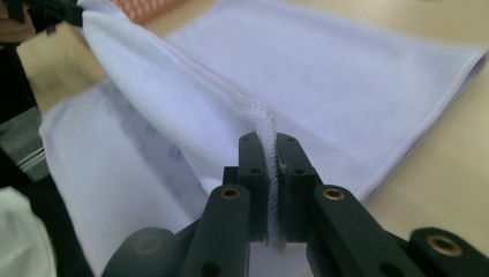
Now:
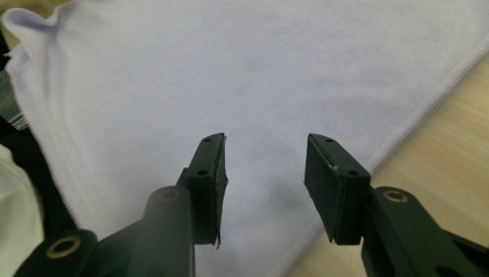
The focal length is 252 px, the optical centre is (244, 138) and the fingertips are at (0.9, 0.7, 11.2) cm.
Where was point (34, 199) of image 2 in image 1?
[50, 250]
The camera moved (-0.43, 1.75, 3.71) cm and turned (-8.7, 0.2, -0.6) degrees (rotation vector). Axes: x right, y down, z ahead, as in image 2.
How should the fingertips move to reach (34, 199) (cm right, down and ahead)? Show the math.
Same point in image 1: (50, 250)
Lens distortion: small
With the camera's turn undone = (50, 250) rotated by (8.7, -0.2, 0.6) degrees = (58, 205)
Parallax in x = 58 - 34 = 24 px
Pixels from centre = 58 - 244 = -186 px
Depth = (focal length × move right - pixels from centre × move ahead) / parallax = (252 × (-0.43) - (-186) × 3.71) / 24 = (-108.36 - (-690.06)) / 24 = 581.7 / 24 = 24.2 cm
Right of the camera ≈ -20.4 cm
Down from the camera ≈ 5.9 cm
From the fingertips = (right, down, depth) - fingertips = (-20.4, 5.9, 24.2) - (0.9, 0.7, 11.2) = (-21.3, 5.2, 13.0) cm
If I closed now, would that point be between the fingertips? no
